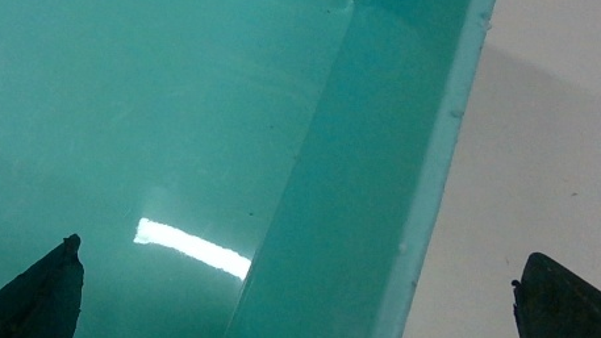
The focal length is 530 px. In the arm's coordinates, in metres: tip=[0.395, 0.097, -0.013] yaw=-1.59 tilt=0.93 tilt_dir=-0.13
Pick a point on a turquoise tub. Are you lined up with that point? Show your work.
Turquoise tub: at (183, 44)
Spot straight below the gripper: (253, 298)
Error right in the image: about -0.028 m
Error up in the image: about 0.089 m
Image right, in the arm's axes = (cos(yaw), sin(yaw)) = (cos(-1.59), sin(-1.59)) = (-0.019, -1.000)
Image up, in the arm's axes = (-sin(yaw), cos(yaw)) = (1.000, -0.019)
Move = error right * image right + error up * image up = -0.028 * (-0.019, -1.000) + 0.089 * (1.000, -0.019) = (0.090, 0.026) m
Target = tip + move = (0.395, 0.097) + (0.090, 0.026) = (0.485, 0.123) m
Distance to move = sqrt(0.090^2 + 0.026^2) = 0.094 m
Lined up (within 0.02 m)? 0.094 >= 0.02, so no
